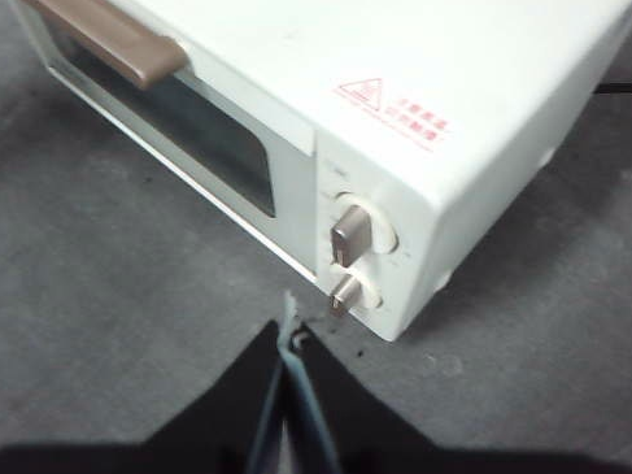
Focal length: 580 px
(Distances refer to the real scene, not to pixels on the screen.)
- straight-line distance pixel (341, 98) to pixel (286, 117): 3 centimeters
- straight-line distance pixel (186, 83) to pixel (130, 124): 16 centimeters
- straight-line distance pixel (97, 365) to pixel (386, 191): 26 centimeters
